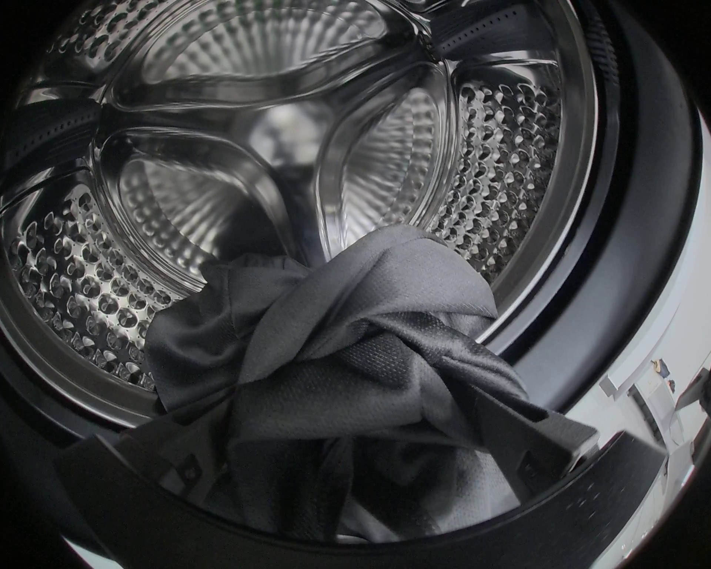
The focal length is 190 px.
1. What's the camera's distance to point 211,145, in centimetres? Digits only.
14.1
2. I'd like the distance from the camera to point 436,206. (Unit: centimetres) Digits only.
28.8
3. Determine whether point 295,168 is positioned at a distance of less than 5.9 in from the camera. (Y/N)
N.
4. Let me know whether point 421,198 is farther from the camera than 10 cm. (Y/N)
Y.
